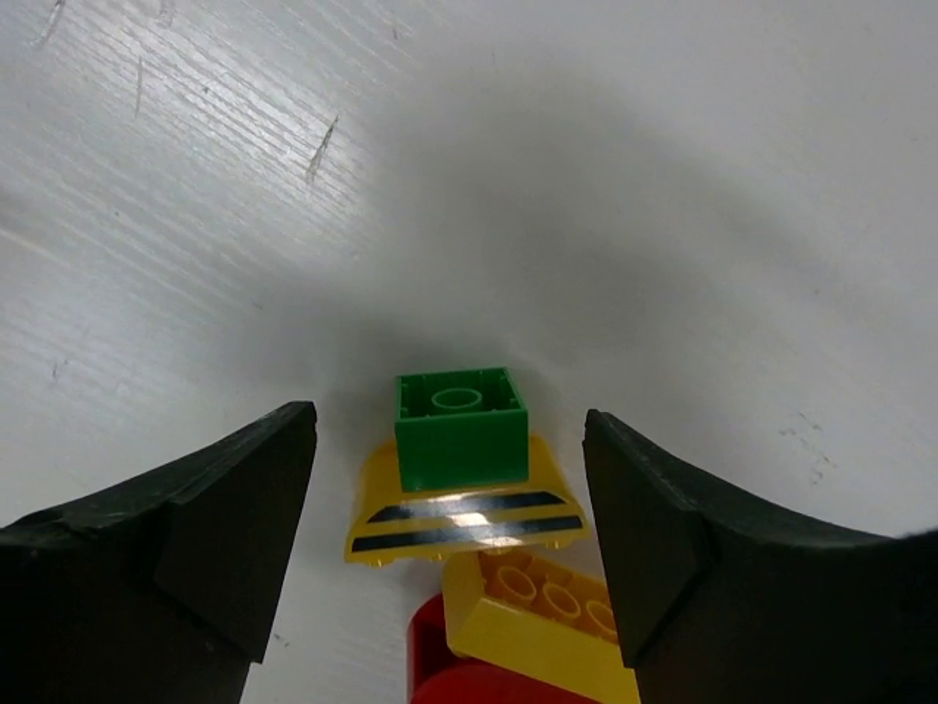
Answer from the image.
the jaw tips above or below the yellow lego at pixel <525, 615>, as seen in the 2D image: above
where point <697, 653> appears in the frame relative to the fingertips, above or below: below
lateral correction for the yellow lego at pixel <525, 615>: right
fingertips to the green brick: 0.6 in
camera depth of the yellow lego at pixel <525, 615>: 6.0 in
